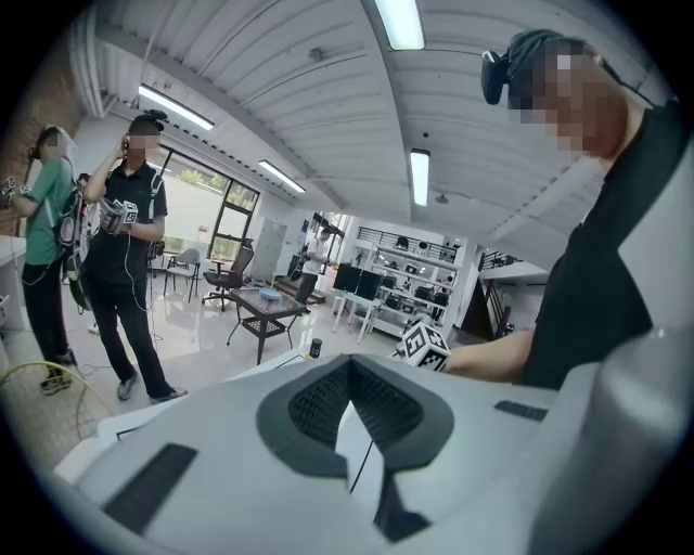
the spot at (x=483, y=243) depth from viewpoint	9.9 feet
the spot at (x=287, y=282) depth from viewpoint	15.1 feet
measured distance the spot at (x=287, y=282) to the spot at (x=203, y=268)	7.3 feet
